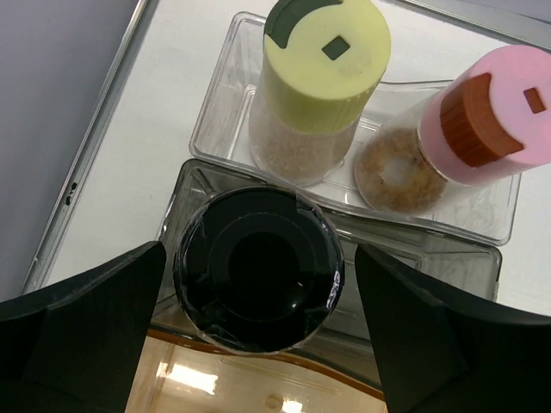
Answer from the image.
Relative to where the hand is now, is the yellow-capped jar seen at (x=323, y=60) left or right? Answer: right
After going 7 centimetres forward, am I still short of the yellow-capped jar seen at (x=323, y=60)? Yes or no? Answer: no
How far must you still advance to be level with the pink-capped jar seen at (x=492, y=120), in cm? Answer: 2.0 centimetres ahead.
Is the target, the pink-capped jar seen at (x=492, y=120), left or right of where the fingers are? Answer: For the pink-capped jar seen at (x=492, y=120), it's right.
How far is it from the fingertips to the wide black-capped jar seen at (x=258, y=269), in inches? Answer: The wide black-capped jar seen at (x=258, y=269) is 1.6 inches away.
